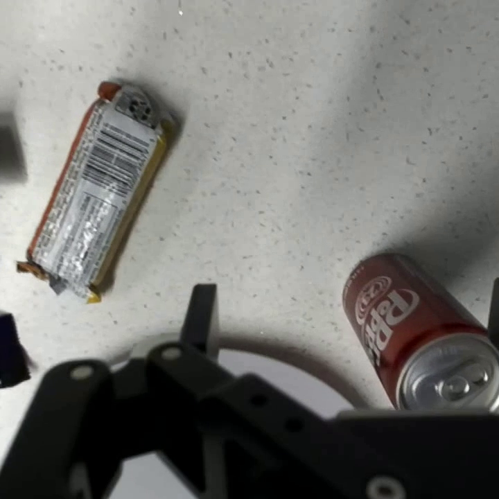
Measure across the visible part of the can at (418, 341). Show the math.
Physical span ≈ 5.1 cm
Opposite edges: (375, 369), (467, 311)
Span in pixels = √((467 − 375)² + (369 − 311)²) = 109 px
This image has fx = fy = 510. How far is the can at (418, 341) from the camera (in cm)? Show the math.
Distance = focal length × physical span / span in pixels = 510 × 5.1 / 109 = 23.9 cm
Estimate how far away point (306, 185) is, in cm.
30.0
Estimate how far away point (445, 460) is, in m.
0.083
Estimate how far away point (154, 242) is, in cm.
30.5
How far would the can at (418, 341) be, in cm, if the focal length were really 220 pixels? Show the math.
Distance = focal length × physical span / span in pixels = 220 × 5.1 / 109 = 10.3 cm
